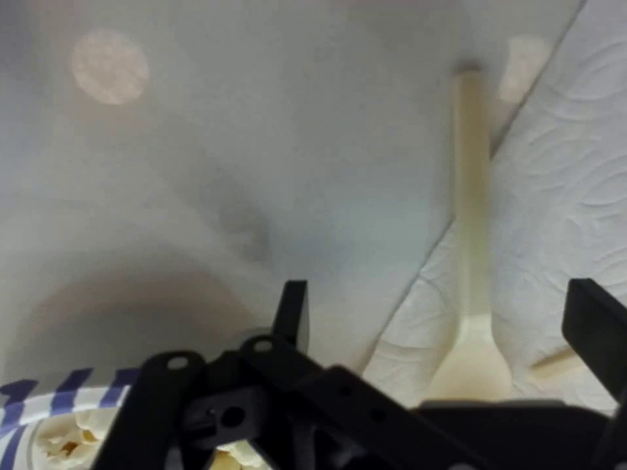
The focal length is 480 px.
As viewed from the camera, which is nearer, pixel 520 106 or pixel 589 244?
pixel 520 106

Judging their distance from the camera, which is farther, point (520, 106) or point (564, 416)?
point (520, 106)

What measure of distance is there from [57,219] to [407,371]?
13.9cm

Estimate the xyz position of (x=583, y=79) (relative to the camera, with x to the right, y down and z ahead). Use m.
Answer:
(0.083, -0.048, 0.143)

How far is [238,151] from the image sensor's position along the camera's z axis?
149 mm

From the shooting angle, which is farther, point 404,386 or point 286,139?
point 404,386

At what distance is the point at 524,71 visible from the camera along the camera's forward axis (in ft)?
0.46

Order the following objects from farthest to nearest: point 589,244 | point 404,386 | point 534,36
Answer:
point 404,386 → point 589,244 → point 534,36

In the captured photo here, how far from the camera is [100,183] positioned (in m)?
0.15

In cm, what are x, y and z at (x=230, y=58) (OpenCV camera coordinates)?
(-2.3, -4.9, 13.6)

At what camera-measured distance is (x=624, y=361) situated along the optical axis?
12.2 centimetres

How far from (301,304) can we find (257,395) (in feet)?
0.10

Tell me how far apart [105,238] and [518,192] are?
138 millimetres

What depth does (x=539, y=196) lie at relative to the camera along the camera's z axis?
161 mm

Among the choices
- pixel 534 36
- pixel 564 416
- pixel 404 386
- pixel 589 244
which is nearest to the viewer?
pixel 564 416

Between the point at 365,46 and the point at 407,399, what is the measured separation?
0.467 feet

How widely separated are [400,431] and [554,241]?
0.12m

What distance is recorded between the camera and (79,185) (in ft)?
0.50

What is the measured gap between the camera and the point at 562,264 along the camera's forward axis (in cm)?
17.4

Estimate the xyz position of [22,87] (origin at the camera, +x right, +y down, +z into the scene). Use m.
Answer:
(-0.079, -0.041, 0.138)

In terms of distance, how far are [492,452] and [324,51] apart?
10.9cm

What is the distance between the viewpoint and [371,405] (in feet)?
0.28

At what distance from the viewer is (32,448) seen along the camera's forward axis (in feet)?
0.64
